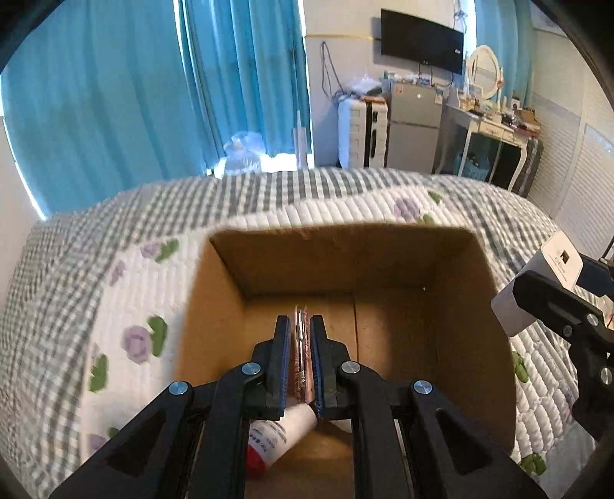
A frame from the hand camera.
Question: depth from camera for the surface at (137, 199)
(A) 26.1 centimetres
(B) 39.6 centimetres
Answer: B

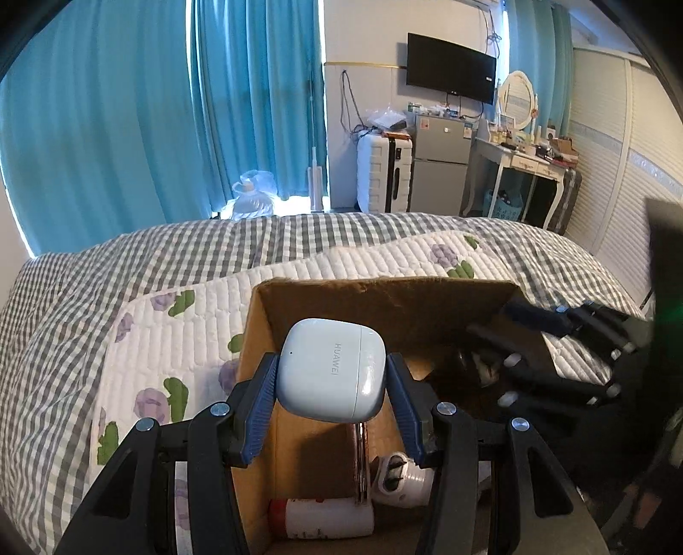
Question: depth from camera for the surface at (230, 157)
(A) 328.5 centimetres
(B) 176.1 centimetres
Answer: B

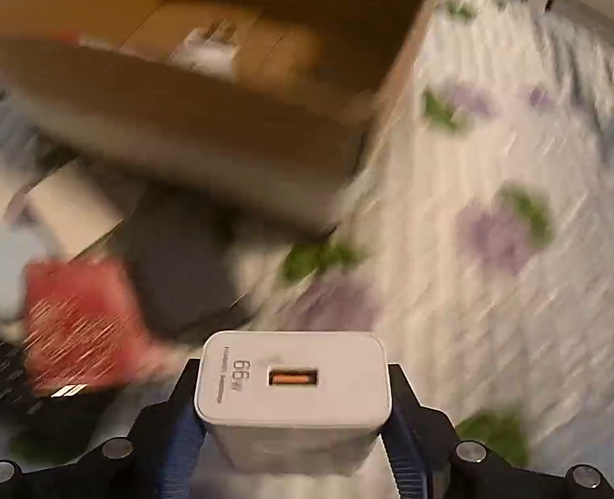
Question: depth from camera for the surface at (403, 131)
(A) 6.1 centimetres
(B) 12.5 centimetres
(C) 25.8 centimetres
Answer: C

